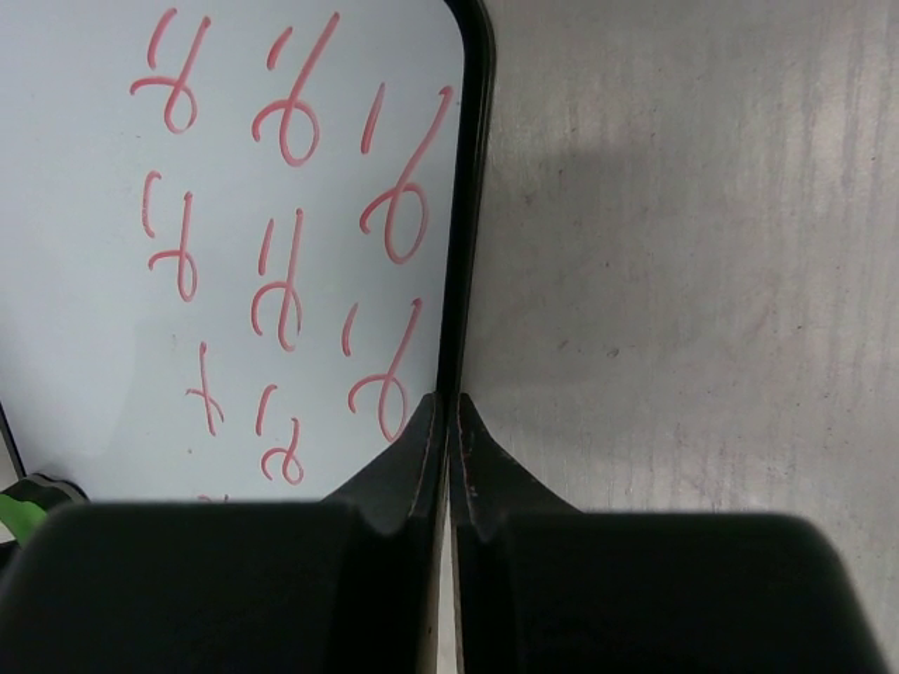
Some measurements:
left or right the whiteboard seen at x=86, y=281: Left.
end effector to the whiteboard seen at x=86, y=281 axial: 6.3 centimeters.
